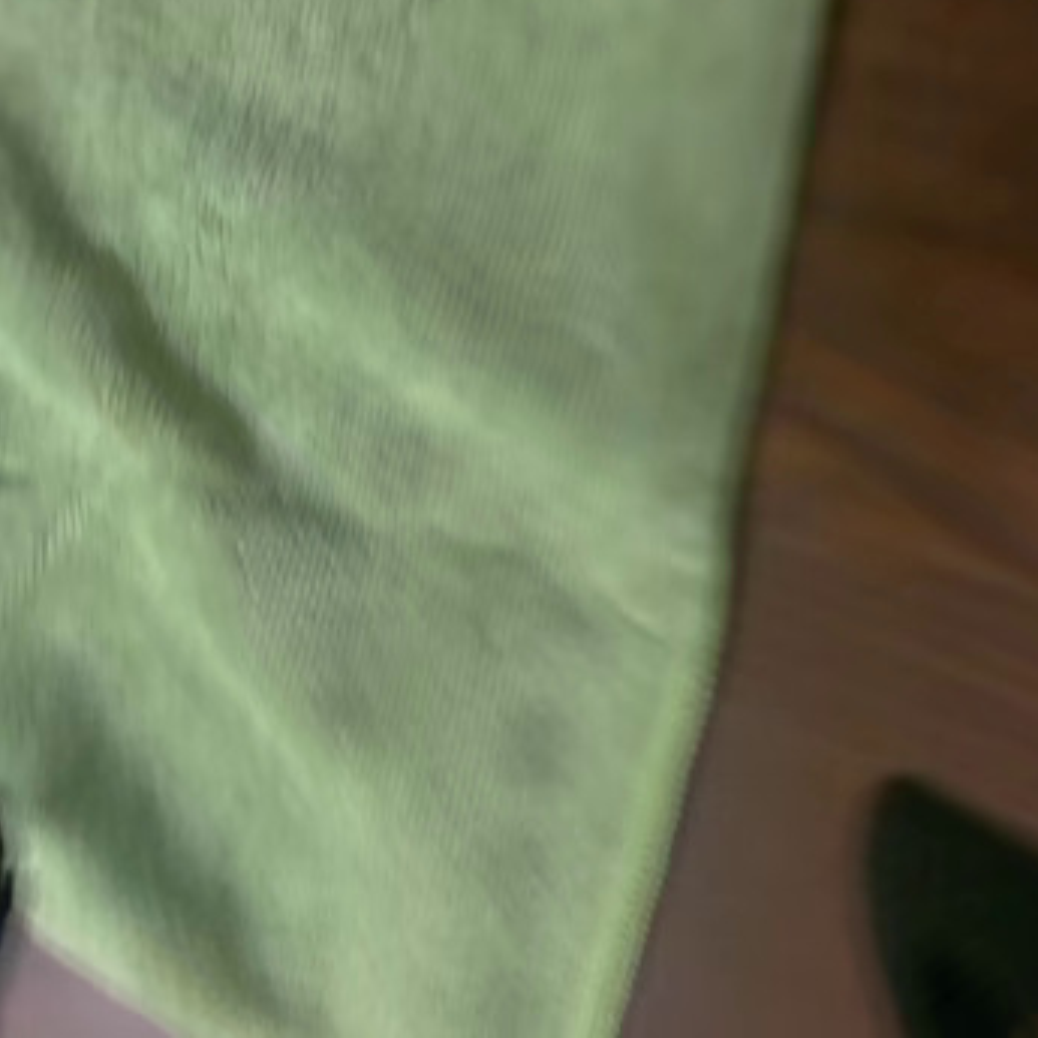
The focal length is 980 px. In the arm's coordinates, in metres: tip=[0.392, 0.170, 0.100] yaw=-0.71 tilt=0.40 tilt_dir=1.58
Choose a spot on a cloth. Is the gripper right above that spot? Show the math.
Cloth: pixel (166, 305)
Spot straight below the gripper: (565, 596)
Error right in the image: about -0.088 m
Error up in the image: about 0.058 m
Image right, in the arm's axes = (cos(yaw), sin(yaw)) = (cos(-0.71), sin(-0.71)) = (0.758, -0.652)
Image up, in the arm's axes = (-sin(yaw), cos(yaw)) = (0.652, 0.758)
Move = error right * image right + error up * image up = -0.088 * (0.758, -0.652) + 0.058 * (0.652, 0.758) = (-0.029, 0.101) m
Target = tip + move = (0.392, 0.170) + (-0.029, 0.101) = (0.363, 0.271) m
Length of the move = sqrt((-0.029)^2 + 0.101^2) = 0.105 m
Lined up (within 0.02 m)? 0.105 >= 0.02, so no
